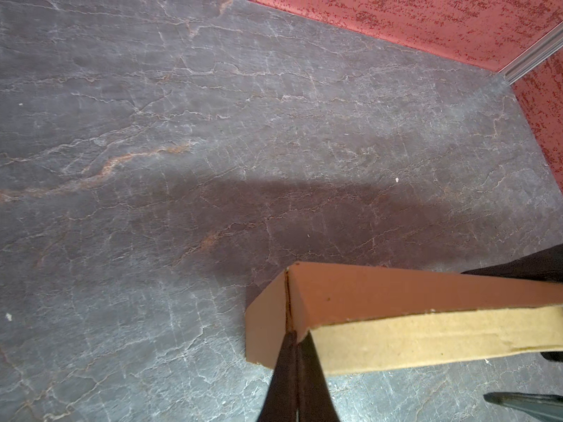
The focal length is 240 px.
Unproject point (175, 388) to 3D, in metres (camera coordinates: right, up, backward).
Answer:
(-0.085, -0.134, -0.199)

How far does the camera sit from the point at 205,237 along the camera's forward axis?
24.2 centimetres

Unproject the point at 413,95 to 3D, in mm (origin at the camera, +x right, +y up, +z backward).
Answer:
(243, 198, -419)

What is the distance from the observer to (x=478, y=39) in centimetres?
49.8

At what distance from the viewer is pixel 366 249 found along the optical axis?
290mm

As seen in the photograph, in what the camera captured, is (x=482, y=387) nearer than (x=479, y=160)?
Yes

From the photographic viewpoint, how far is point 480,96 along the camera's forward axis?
491 mm

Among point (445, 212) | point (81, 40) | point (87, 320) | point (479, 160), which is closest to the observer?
point (87, 320)

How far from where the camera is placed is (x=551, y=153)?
0.529 m

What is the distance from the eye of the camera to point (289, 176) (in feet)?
0.956

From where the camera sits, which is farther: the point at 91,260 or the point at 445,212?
the point at 445,212

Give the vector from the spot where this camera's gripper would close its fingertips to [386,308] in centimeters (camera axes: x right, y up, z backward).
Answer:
(4.0, 1.1, -0.5)

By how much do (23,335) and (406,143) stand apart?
47.1cm

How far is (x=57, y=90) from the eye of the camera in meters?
0.247

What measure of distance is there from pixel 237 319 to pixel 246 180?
5.33 inches

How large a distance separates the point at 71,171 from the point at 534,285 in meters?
0.361

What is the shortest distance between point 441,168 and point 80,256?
47.8 centimetres

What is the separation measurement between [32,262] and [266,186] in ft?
0.673

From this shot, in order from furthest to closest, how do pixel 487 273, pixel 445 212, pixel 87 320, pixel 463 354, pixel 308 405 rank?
pixel 445 212 > pixel 87 320 > pixel 487 273 > pixel 463 354 > pixel 308 405

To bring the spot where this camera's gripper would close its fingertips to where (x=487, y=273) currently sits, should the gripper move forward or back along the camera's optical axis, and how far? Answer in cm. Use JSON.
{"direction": "forward", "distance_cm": 6.5}

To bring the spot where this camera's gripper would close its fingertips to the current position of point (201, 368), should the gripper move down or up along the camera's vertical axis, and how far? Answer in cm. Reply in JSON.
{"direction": "down", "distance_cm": 7.4}

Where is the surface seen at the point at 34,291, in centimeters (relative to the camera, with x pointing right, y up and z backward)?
(-18.8, -5.7, -19.5)

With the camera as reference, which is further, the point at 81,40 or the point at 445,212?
the point at 445,212

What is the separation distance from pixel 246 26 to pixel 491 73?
1.951 ft

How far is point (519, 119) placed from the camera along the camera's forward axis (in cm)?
51.3

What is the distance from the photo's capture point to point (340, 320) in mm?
91

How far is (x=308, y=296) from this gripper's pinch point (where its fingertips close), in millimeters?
19
